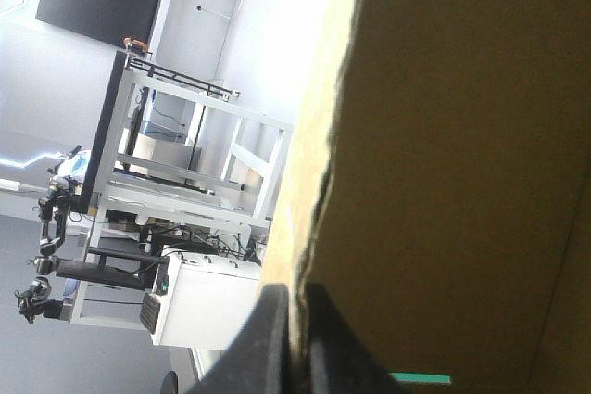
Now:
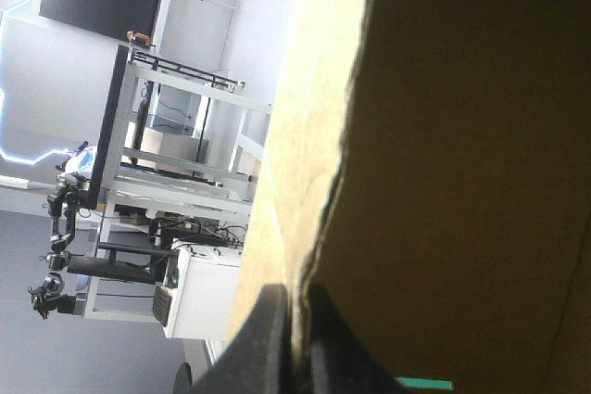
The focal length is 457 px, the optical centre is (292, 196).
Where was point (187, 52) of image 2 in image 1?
[183, 60]
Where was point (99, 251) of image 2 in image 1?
[89, 256]
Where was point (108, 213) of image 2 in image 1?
[99, 218]
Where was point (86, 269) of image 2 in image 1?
[75, 273]
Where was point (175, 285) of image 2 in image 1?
[164, 292]
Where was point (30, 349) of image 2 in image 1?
[14, 353]
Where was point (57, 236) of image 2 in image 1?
[47, 240]
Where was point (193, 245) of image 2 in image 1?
[183, 252]
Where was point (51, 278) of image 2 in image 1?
[38, 282]
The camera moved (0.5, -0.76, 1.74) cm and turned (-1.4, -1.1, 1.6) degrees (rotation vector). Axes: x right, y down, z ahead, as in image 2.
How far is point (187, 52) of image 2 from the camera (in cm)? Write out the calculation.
Match in image 1: (183, 60)
Lens distortion: small
With the camera's turn undone = (183, 60) rotated by (1.4, 1.1, -1.6) degrees = (188, 51)
Parallax in x = 188 - 187 = 1 px, too small to triangulate
Depth ≈ 527.3 cm
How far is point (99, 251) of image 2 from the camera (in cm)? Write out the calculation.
Match in image 1: (89, 256)
Lens distortion: small
With the camera's turn undone = (89, 256) rotated by (1.4, 1.1, -1.6) degrees = (102, 250)
Parallax in x = 102 - 99 = 3 px, too small to triangulate
Depth ≈ 263.5 cm
